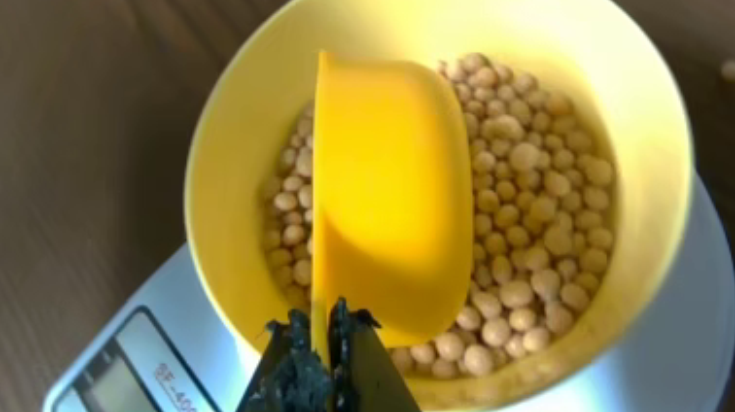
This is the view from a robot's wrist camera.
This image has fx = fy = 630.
depth at point (667, 238) (inches):
5.4
farther target (the small yellow scoop at pixel (391, 193), point (623, 92)):
point (623, 92)
depth of the pale-yellow bowl at pixel (623, 96) (inches):
6.1
range delta point (236, 383) minus point (477, 228) (inches):
1.2
measured depth of point (732, 222) (inches):
8.2
point (393, 129) z-depth (inches):
4.6
